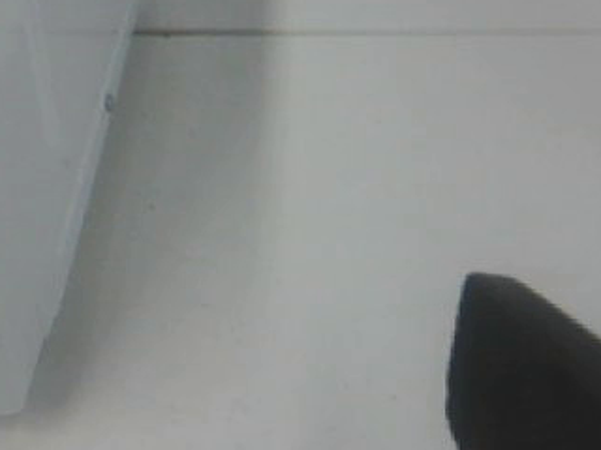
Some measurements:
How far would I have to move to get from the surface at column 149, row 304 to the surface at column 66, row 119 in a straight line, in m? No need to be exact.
0.08 metres
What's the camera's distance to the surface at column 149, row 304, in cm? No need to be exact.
37 centimetres
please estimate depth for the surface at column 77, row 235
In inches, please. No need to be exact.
15 inches
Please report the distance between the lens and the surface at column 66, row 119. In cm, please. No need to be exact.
35 centimetres
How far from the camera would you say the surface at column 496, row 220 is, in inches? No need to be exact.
16 inches
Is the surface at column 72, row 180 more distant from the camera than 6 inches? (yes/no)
yes
